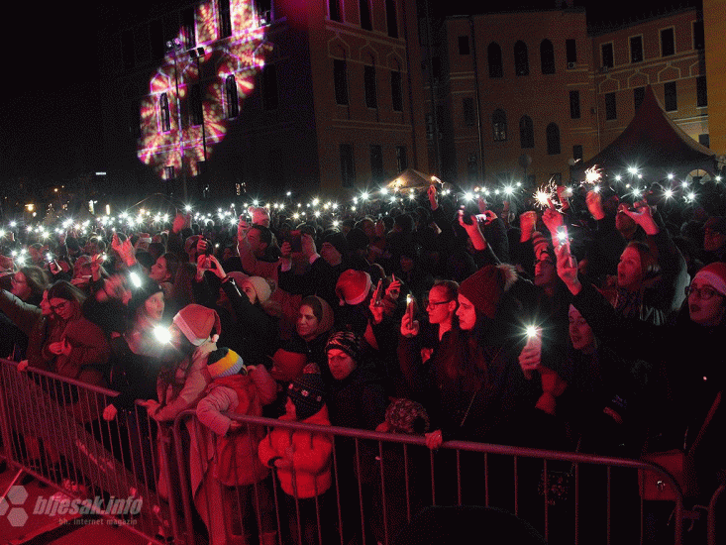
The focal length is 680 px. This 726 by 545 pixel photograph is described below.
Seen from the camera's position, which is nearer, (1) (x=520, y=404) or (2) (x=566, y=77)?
(1) (x=520, y=404)

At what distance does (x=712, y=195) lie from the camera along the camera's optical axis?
1146 centimetres

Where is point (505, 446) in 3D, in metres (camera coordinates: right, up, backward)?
(0.66, -0.80, -3.15)

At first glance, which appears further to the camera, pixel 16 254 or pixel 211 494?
pixel 16 254

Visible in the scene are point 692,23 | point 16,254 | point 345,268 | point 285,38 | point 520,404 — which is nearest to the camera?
point 520,404

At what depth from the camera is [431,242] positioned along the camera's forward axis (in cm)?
893

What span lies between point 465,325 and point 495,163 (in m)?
43.7

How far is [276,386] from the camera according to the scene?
460 cm

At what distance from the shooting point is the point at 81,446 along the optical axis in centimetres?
548

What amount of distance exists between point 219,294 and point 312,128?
2729 centimetres

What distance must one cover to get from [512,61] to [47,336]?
145ft

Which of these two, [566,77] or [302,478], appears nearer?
[302,478]

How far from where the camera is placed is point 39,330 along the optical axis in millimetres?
6367

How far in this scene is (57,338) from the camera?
6.03 meters

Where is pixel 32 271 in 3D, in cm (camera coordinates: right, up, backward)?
(-366, 2, -760)

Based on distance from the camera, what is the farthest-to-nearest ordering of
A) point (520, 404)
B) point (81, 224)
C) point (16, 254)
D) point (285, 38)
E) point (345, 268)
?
point (285, 38) → point (81, 224) → point (16, 254) → point (345, 268) → point (520, 404)

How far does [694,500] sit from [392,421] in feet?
4.88

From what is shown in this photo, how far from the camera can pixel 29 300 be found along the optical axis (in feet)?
24.1

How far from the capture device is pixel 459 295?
416cm

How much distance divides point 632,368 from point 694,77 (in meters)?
47.4

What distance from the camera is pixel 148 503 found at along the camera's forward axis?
4.76 metres

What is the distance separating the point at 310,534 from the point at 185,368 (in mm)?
1303

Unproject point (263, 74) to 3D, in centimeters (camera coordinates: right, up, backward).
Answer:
(-499, 996, -3452)
